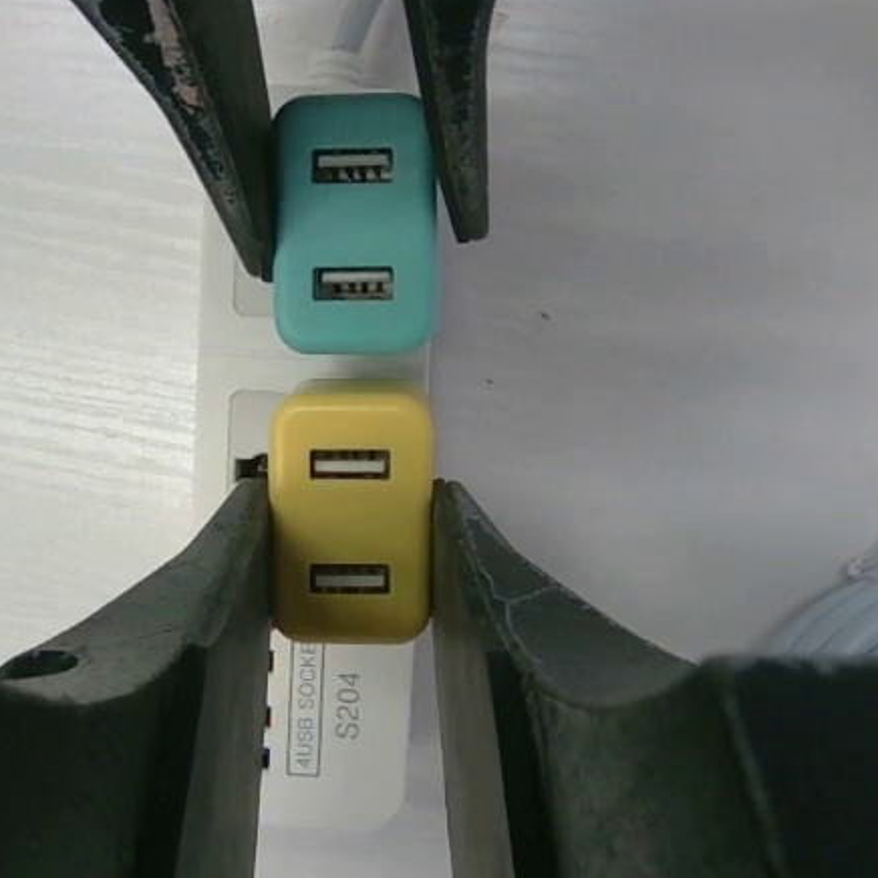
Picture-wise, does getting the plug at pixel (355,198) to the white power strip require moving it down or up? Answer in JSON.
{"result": "down"}
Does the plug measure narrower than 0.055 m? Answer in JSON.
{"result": true}
